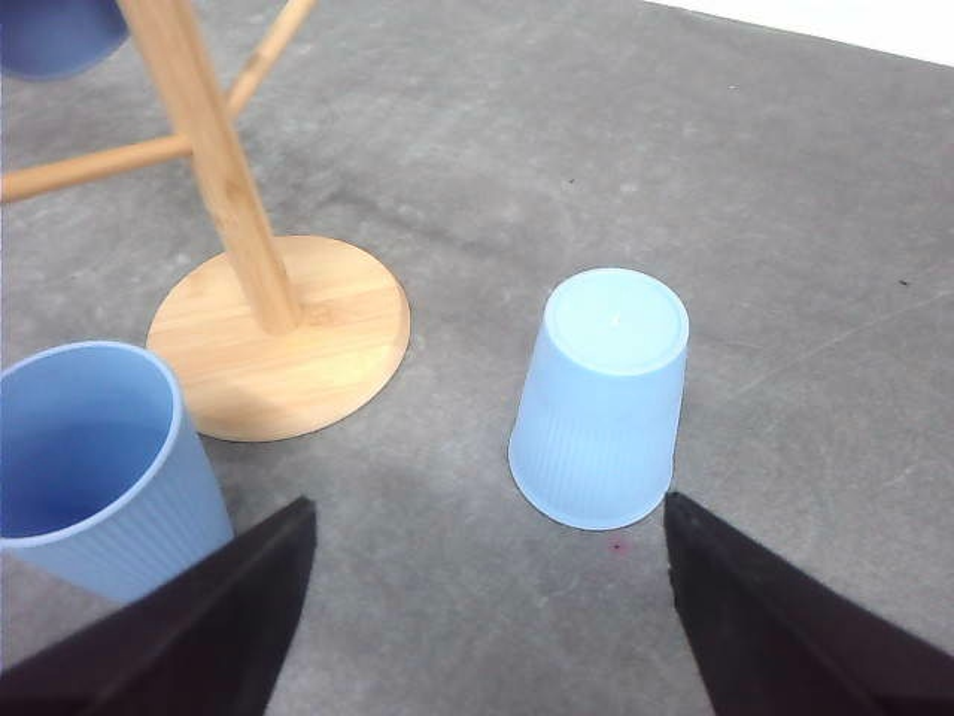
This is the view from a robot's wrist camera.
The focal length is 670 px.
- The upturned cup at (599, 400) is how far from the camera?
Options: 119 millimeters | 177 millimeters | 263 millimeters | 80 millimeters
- 263 millimeters
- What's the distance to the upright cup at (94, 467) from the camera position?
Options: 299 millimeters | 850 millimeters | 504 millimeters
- 299 millimeters
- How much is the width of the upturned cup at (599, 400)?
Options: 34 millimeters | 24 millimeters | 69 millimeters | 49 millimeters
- 69 millimeters
